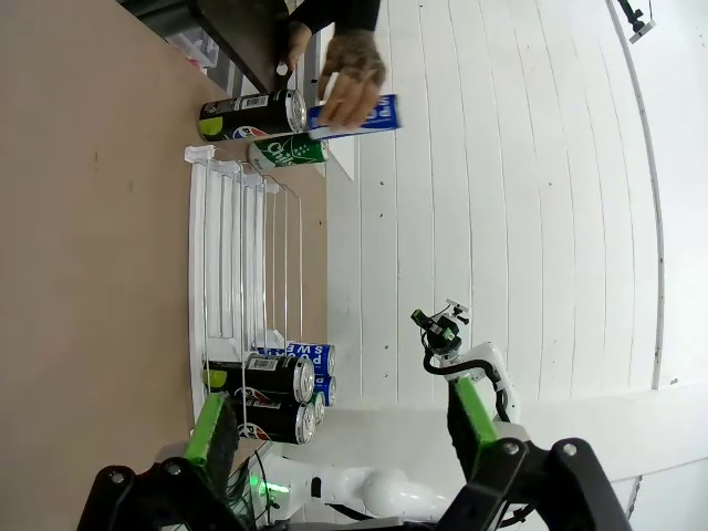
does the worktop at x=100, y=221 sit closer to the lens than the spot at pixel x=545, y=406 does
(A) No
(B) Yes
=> B
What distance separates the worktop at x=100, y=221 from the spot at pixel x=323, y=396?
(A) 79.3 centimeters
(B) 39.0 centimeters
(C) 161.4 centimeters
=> B
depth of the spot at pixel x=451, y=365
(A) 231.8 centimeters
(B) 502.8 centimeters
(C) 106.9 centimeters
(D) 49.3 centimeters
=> C
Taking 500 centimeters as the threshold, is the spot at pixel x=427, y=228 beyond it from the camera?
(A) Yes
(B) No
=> B
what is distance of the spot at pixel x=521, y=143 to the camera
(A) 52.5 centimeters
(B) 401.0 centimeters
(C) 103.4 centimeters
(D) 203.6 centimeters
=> D
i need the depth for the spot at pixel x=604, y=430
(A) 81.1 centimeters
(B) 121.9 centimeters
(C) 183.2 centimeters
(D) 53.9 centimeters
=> C
